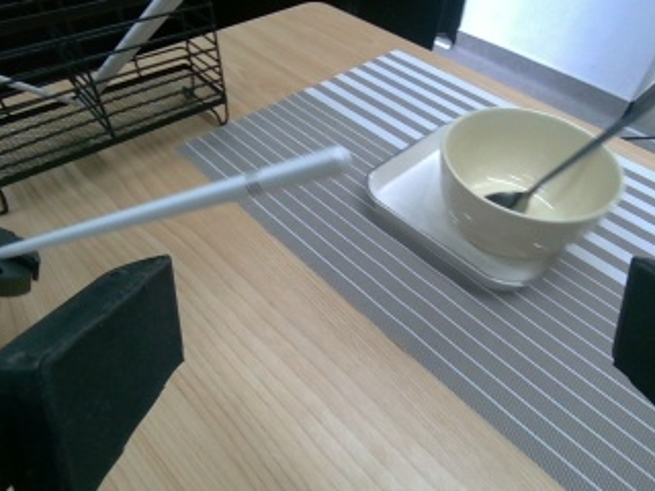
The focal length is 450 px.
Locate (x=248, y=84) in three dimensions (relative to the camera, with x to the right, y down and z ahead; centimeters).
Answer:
(-8.4, -17.2, 48.1)

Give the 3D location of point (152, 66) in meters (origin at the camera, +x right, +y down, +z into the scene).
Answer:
(-0.181, -0.186, 0.470)

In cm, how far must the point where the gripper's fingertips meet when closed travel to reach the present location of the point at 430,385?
16.8

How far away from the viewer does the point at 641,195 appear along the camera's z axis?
1.191ft

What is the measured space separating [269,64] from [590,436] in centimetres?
46.7

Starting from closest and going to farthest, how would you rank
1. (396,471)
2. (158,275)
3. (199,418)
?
(158,275)
(396,471)
(199,418)

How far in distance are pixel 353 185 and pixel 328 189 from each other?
0.069ft

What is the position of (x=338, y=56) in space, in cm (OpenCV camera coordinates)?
(1.4, -22.4, 52.5)

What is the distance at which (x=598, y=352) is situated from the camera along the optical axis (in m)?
0.266

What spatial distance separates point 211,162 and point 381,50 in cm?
27.7

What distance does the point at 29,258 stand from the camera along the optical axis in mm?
219

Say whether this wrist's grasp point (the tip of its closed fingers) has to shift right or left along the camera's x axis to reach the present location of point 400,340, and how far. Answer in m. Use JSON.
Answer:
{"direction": "right", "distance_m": 0.029}

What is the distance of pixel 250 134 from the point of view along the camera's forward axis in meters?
0.419

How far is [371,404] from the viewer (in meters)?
0.249

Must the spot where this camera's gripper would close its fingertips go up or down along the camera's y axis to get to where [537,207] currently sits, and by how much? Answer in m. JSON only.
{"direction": "up", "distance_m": 0.035}

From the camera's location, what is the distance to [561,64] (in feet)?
5.285

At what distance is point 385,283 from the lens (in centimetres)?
30.4

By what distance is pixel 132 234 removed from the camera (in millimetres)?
337

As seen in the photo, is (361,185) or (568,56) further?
(568,56)

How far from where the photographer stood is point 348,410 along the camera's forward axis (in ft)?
0.810

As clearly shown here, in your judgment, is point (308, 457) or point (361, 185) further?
point (361, 185)

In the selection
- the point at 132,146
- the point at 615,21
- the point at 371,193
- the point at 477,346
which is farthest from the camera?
the point at 615,21

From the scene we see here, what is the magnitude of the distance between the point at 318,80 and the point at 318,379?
0.343 m

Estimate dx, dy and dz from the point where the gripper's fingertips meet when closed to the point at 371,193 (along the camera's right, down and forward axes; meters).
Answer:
(0.018, -0.046, 0.225)

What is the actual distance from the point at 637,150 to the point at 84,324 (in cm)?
48.8

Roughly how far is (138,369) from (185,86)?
426 millimetres

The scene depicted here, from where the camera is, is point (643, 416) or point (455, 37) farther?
point (455, 37)
